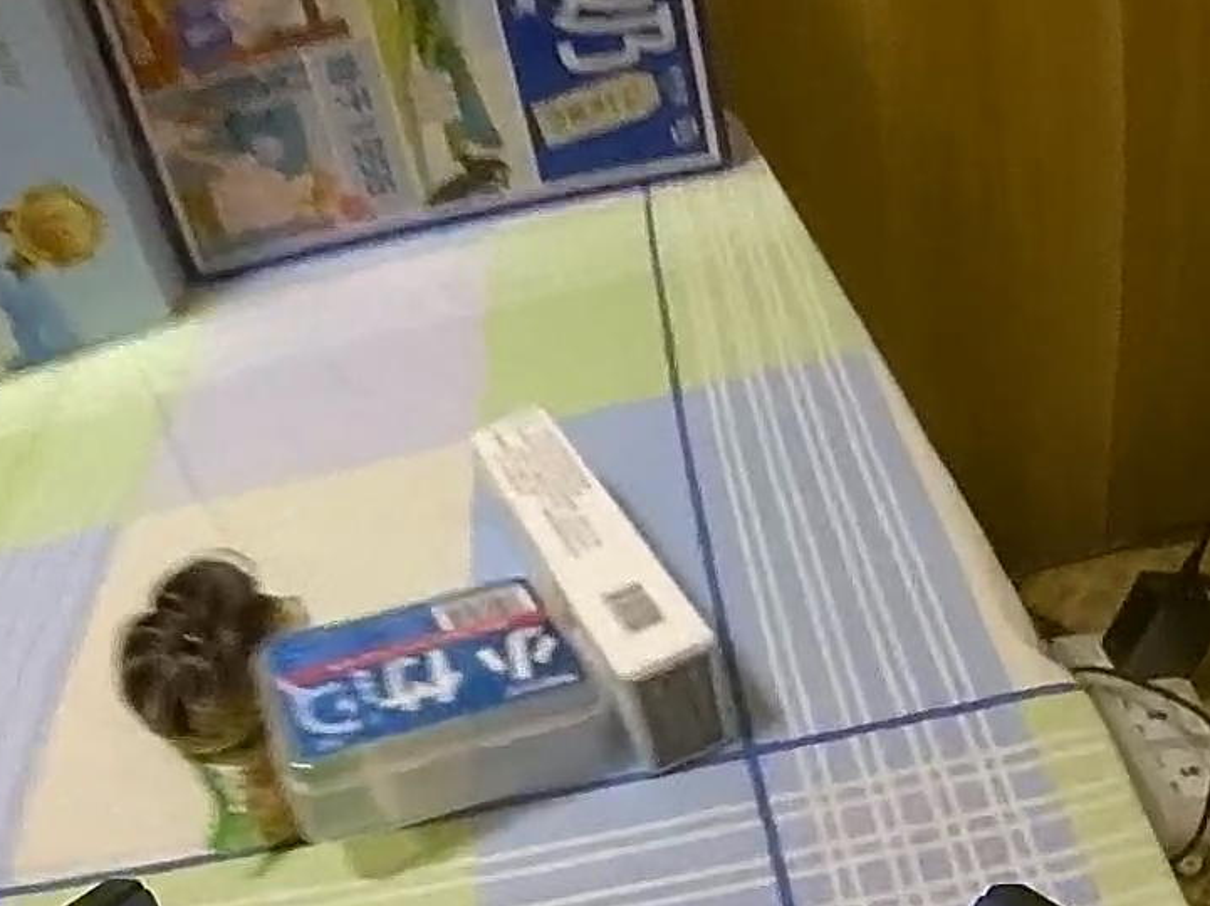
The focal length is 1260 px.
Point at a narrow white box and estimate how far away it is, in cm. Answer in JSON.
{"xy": [608, 588], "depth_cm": 33.8}
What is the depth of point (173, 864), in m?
0.35
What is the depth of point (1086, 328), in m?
0.80
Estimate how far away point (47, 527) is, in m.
0.50
